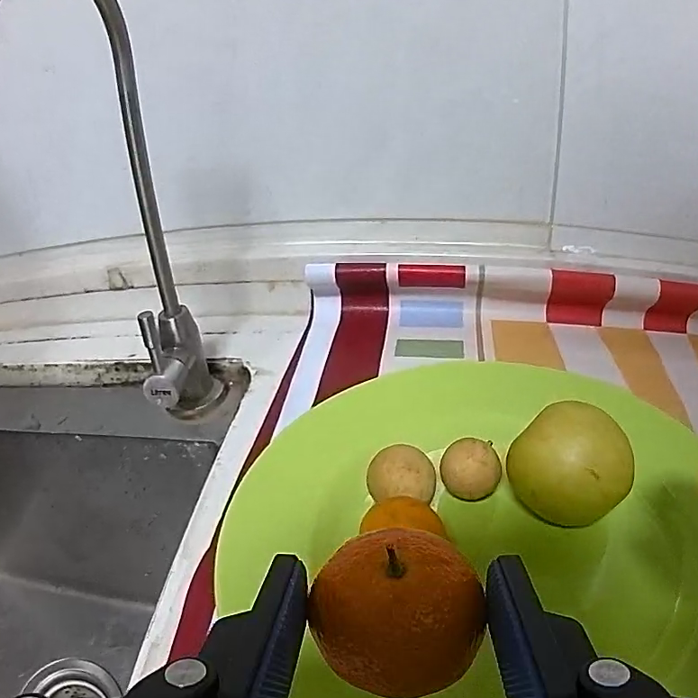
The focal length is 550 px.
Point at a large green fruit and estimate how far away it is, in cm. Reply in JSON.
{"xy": [570, 468], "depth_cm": 19.6}
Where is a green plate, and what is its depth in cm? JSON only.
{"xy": [645, 578], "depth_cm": 19.7}
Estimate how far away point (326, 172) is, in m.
0.322
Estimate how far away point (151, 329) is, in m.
0.261
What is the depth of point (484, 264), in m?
0.331
